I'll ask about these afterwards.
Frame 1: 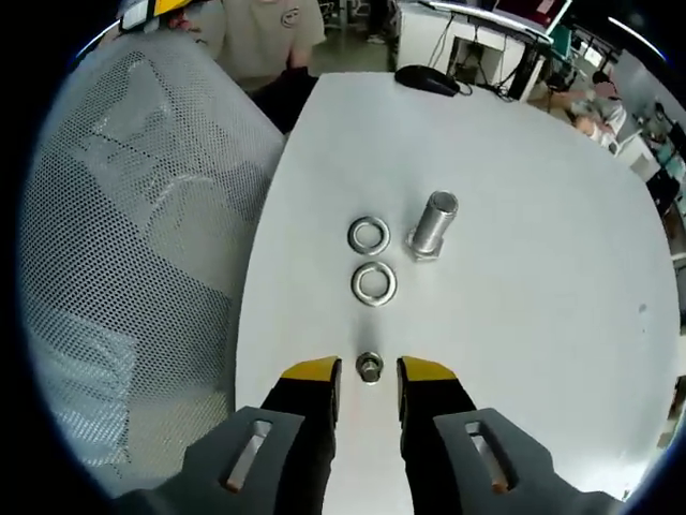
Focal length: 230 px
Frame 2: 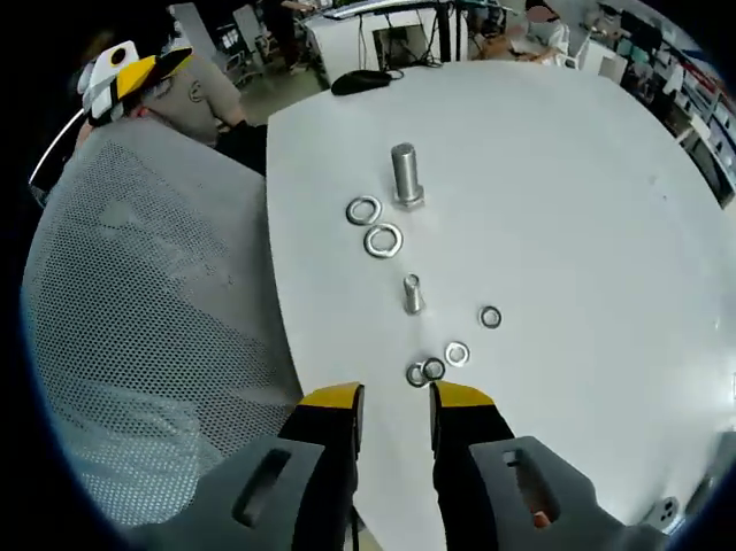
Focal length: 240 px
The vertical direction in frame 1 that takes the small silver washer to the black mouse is up.
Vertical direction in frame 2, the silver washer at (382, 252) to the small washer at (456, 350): down.
